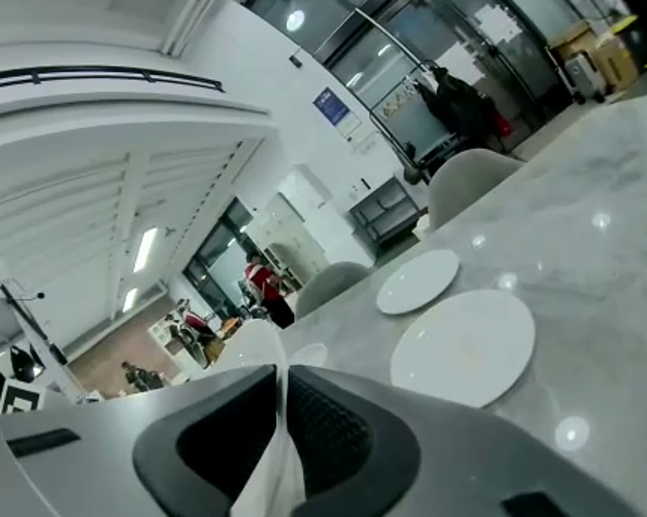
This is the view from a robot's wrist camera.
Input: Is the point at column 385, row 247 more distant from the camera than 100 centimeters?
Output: Yes.
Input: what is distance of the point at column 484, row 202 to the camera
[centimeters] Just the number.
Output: 43.2
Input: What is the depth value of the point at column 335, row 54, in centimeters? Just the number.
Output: 254.6
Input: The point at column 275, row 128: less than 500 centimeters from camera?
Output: Yes.
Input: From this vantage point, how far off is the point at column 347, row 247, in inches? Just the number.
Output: 114.6
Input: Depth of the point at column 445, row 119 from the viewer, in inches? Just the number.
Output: 92.5
